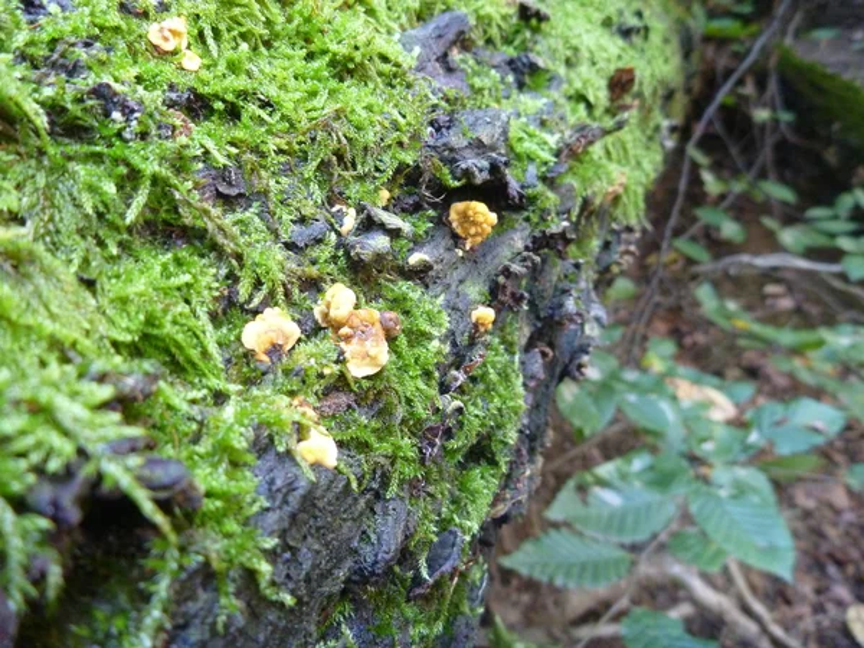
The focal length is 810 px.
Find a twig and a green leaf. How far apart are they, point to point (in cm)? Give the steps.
Twig: at (769, 264), depth ≈ 58.4 cm
Green leaf: at (569, 560), depth ≈ 37.9 cm
Difference across the image ≈ 23.6 cm
Depth difference = 58.4 - 37.9 = 20.5 cm
Total distance = √(difference across the image² + depth difference²) = √(23.6² + 20.5²) = 31.3 cm
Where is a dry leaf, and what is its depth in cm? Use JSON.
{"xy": [704, 396], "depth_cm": 49.2}
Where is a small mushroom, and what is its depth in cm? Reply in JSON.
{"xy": [365, 343], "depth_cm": 21.3}
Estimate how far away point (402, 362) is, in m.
0.220
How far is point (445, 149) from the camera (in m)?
0.245
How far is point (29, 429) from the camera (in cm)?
16.9
